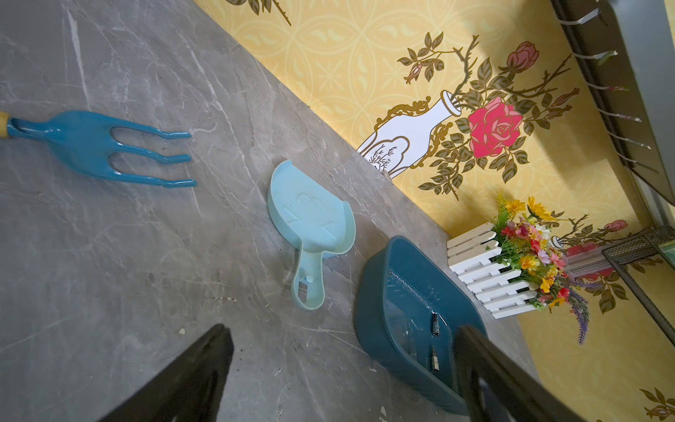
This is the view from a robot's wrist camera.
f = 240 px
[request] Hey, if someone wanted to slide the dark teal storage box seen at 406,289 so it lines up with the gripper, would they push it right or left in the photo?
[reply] Left.
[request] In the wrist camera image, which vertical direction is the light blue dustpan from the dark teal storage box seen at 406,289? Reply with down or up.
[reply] Up.
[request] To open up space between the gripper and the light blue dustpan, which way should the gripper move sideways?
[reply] Right.
